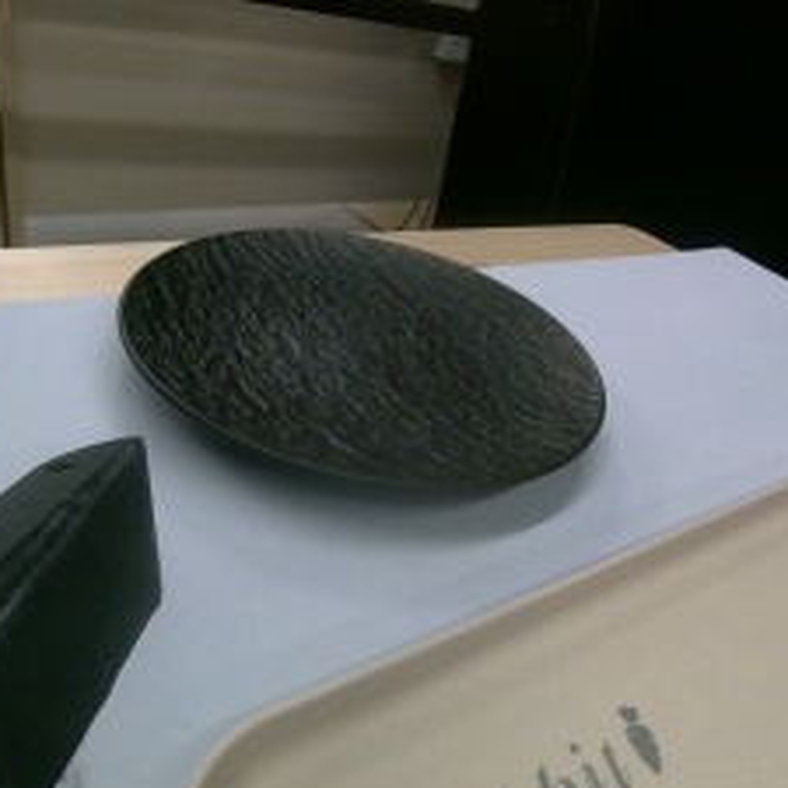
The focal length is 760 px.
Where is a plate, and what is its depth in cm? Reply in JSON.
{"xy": [362, 358], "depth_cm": 34.0}
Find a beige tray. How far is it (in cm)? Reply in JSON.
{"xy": [681, 656], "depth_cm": 24.1}
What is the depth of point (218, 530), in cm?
24.5
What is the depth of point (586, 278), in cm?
51.3
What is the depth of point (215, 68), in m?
1.447
